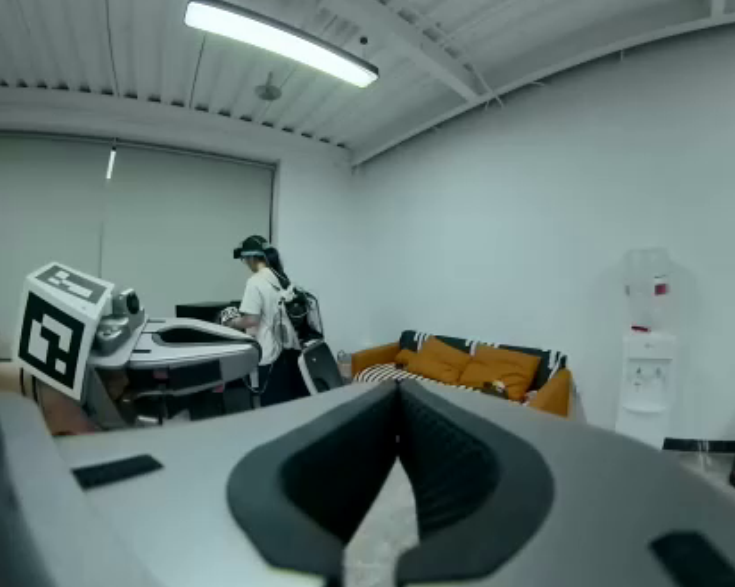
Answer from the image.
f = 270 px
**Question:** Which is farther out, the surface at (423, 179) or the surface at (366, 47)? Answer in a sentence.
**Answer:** Seen from the camera, of the surface at (423, 179) and the surface at (366, 47) the further one is the surface at (423, 179).

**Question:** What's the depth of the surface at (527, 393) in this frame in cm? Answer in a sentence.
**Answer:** The scene depth at the surface at (527, 393) is 168 cm.

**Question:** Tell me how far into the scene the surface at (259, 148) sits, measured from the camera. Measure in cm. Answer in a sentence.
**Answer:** From where the picture was taken, the surface at (259, 148) is about 277 cm away.

